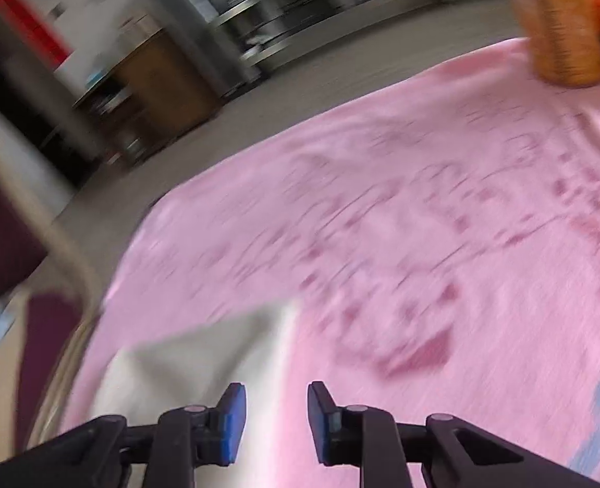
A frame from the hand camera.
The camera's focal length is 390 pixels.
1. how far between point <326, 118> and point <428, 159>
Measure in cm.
It's about 19.1 centimeters.
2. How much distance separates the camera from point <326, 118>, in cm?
Roughly 48.0 centimeters from the viewpoint.
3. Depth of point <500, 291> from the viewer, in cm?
Its depth is about 21.1 centimeters.
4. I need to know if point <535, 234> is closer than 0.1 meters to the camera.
no
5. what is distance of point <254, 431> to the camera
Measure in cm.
The camera is 22.0 centimeters from point <254, 431>.
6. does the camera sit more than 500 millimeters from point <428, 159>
no
